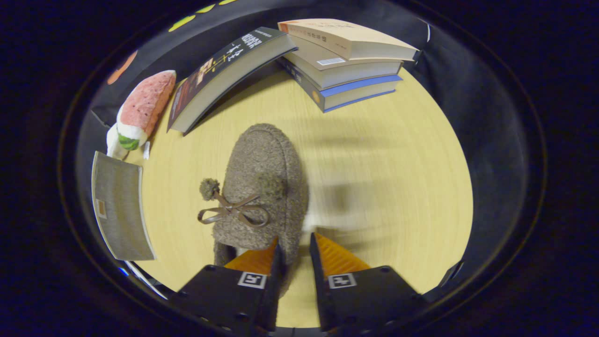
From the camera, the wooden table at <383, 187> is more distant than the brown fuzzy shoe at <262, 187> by 5.5 cm.
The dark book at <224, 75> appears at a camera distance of 14.5 cm.
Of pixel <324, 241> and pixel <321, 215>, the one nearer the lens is pixel <324, 241>.
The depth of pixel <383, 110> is 21.3 cm.
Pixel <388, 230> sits 15.5 cm from the camera.
